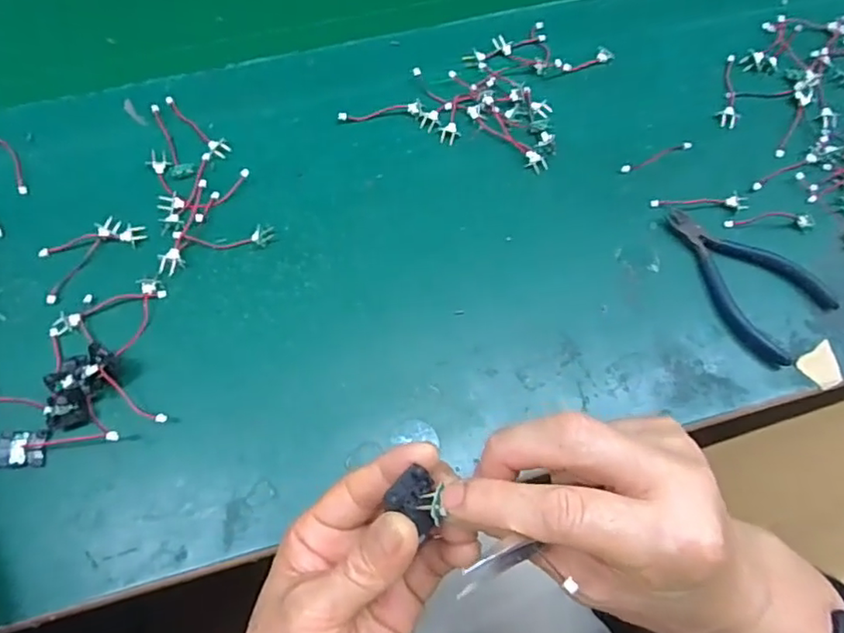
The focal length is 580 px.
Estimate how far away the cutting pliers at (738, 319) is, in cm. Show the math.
Edge pixels: (670, 211), (792, 364)
True span parallel to the image plane ≈ 12.6 cm
Apparent span = √((792 − 670)² + (364 − 211)²) = 196 px
Depth = focal length × true span ÷ apparent span = 580 × 12.6 ÷ 196 = 37.3 cm
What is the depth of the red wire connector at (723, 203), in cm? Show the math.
Edge pixels: (649, 203), (744, 202)
True span parallel to the image plane ≈ 6.6 cm
Apparent span = √((744 − 649)² + (203 − 202)²) = 95 px
Depth = focal length × true span ÷ apparent span = 580 × 6.6 ÷ 95 = 40.3 cm
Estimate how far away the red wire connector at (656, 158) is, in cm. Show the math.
Edge pixels: (619, 171), (692, 143)
True span parallel to the image plane ≈ 5.6 cm
Apparent span = √((692 − 619)² + (171 − 143)²) = 78 px
Depth = focal length × true span ÷ apparent span = 580 × 5.6 ÷ 78 = 41.6 cm
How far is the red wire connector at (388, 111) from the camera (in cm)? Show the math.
Edge pixels: (336, 119), (424, 107)
True span parallel to the image plane ≈ 6.3 cm
Apparent span = √((424 − 336)² + (119 − 107)²) = 89 px
Depth = focal length × true span ÷ apparent span = 580 × 6.3 ÷ 89 = 41.1 cm
